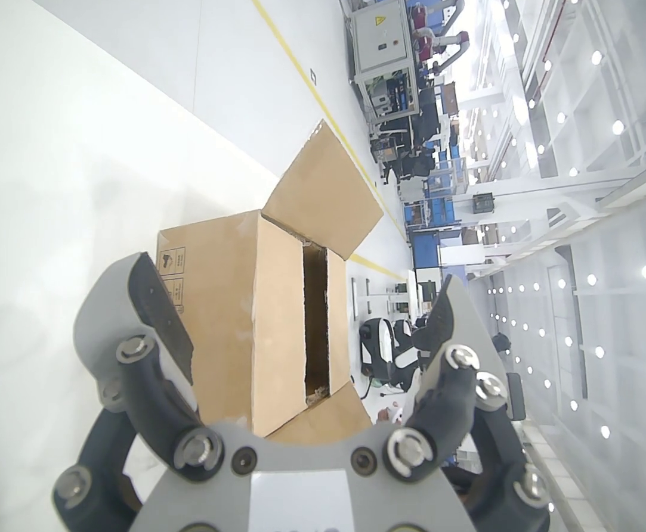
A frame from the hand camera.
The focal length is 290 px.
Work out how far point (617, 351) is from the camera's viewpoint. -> roughly 4.83 m
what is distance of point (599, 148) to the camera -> roughly 4.58 m
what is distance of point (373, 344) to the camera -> roughly 3.46 m
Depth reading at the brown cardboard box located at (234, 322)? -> roughly 0.29 m
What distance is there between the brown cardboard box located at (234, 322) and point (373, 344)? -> roughly 3.36 m
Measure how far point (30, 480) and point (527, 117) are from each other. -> roughly 8.11 m
